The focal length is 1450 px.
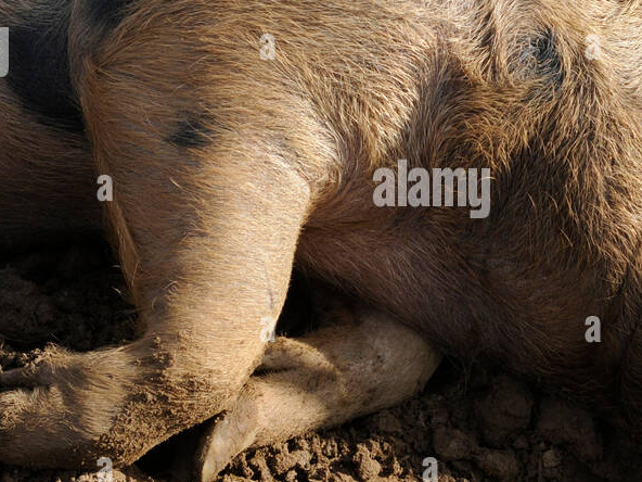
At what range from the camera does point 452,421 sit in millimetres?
4268

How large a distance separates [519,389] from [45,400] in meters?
1.40

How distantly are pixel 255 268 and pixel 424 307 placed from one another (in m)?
0.67

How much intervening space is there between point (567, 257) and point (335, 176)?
2.16 feet

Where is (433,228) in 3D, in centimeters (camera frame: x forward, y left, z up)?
(400, -31, 3)

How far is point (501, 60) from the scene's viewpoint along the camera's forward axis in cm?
379

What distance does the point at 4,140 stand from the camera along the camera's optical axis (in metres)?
4.20

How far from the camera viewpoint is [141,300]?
3816 mm

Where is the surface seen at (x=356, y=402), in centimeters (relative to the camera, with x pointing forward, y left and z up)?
(418, -10, -46)

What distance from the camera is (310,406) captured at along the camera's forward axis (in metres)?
4.10

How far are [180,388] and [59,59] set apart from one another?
103 cm

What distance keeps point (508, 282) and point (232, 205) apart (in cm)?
82

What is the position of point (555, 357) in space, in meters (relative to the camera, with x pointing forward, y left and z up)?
(4.07, -0.67, -0.33)

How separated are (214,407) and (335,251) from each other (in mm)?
657

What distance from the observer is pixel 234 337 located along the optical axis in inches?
146

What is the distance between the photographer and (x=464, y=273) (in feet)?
13.4

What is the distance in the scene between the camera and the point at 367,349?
4.18m

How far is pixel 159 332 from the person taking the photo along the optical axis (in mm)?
3694
